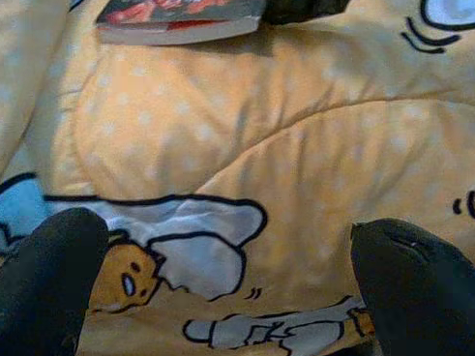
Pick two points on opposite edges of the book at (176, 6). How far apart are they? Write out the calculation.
True span ≈ 14.0 cm
Opposite edges: (105, 6), (264, 6)
Span in pixels = 264 - 105 = 159 px
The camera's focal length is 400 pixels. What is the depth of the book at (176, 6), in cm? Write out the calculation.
Depth = focal length × true span / span in pixels = 400 × 14.0 / 159 = 35.2 cm
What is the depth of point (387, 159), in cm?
31.2
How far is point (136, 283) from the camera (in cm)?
37.2
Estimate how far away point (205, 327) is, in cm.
50.4
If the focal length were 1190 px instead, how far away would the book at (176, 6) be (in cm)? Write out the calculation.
Depth = focal length × true span / span in pixels = 1190 × 14.0 / 159 = 104.8 cm
